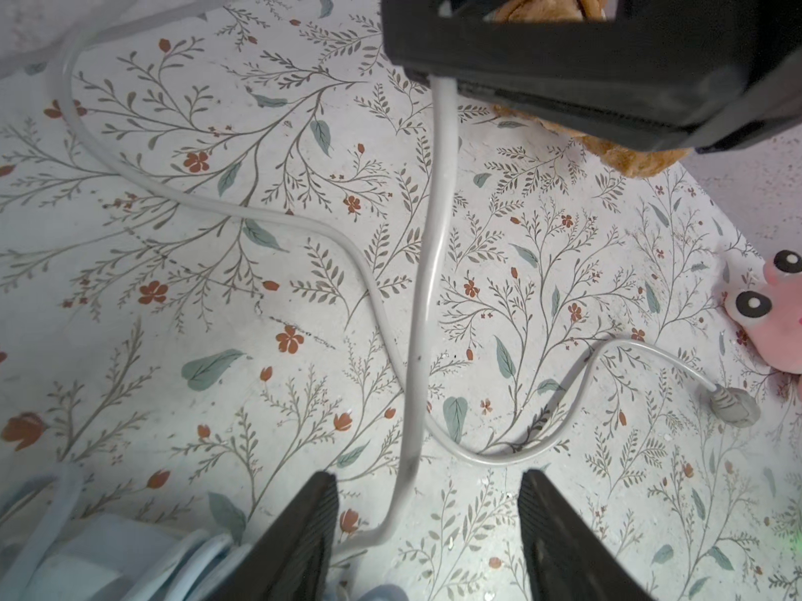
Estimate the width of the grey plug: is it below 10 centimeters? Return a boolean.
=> true
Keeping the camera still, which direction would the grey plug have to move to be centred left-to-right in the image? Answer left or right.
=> left
